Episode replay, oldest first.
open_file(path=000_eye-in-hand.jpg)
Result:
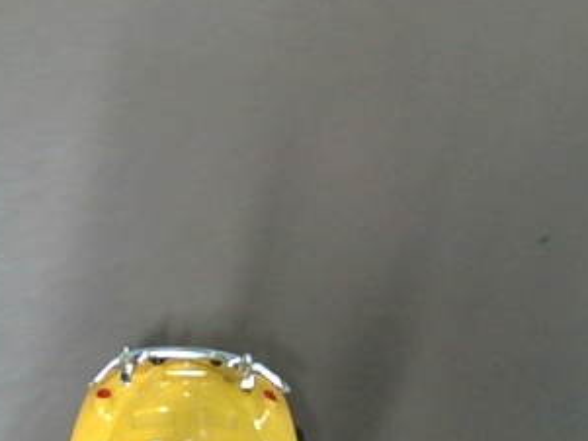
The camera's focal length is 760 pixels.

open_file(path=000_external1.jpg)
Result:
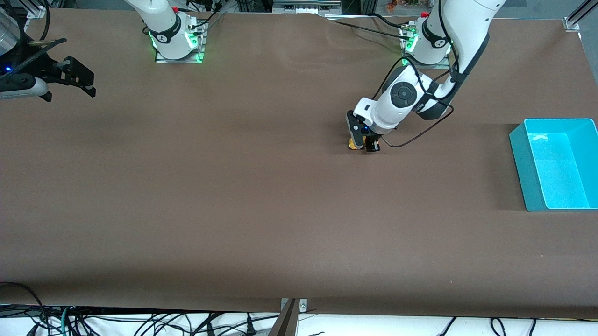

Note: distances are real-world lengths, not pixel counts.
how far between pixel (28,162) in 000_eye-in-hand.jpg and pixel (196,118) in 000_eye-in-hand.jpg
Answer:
4.0 cm
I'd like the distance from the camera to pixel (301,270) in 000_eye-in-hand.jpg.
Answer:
18.1 cm
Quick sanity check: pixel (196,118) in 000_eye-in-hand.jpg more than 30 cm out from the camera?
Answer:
no
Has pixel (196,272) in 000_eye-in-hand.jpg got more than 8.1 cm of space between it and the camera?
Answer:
yes
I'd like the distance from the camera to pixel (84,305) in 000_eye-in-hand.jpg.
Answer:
17.1 cm
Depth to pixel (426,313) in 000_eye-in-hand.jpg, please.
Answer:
18.6 cm
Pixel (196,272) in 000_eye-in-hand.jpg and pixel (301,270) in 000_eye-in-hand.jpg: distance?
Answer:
2.5 cm
